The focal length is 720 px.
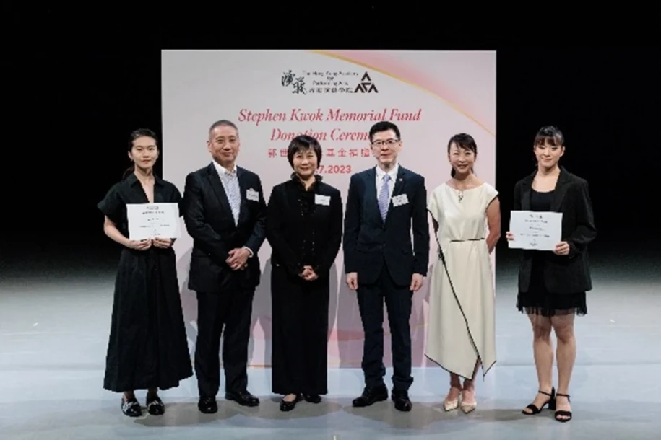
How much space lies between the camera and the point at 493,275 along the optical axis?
4332 mm

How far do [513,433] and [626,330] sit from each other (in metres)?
2.66

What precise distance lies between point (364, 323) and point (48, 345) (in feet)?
8.63

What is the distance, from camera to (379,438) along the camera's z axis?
136 inches

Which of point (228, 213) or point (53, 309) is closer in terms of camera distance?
point (228, 213)

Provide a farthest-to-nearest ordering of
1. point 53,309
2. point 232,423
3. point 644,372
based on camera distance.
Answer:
point 53,309, point 644,372, point 232,423

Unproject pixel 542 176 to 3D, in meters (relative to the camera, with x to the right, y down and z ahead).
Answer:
(1.11, -0.23, 3.78)

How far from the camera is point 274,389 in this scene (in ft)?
13.1

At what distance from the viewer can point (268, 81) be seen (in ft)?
15.3

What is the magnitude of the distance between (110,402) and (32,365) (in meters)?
1.05

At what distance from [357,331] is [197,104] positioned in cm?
182

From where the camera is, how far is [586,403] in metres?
4.01

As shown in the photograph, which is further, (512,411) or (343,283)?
(343,283)

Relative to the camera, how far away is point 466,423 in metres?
3.71

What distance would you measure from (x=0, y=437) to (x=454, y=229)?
2513 mm

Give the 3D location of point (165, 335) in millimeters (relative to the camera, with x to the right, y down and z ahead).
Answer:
(-874, 615, 3822)

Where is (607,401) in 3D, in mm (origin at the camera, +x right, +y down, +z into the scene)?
(1550, 1018, 4035)

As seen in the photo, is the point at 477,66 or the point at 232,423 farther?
the point at 477,66

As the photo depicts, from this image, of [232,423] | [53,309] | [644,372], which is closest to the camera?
[232,423]

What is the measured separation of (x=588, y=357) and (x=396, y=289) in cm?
184

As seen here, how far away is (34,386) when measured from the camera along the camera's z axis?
14.3 feet

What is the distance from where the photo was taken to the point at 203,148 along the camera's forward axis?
15.3ft

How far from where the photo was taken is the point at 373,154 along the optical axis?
4082 millimetres
